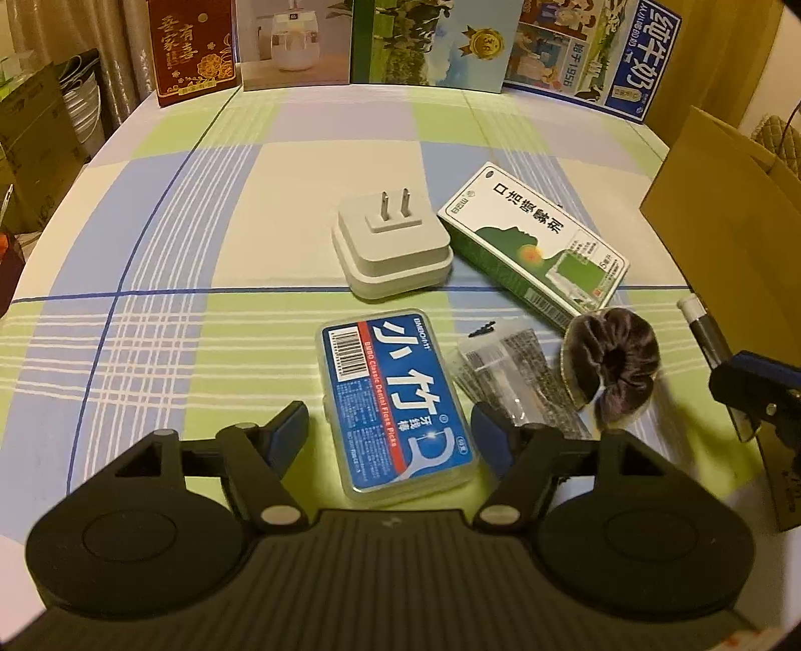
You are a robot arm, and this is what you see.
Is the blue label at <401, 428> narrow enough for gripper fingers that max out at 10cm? yes
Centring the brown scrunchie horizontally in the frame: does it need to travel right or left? left
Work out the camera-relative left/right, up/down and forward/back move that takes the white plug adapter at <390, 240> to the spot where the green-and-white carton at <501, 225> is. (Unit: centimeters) 6.5cm right, 1.2cm up and 0.6cm forward
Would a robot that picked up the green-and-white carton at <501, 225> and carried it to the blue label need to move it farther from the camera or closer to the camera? closer
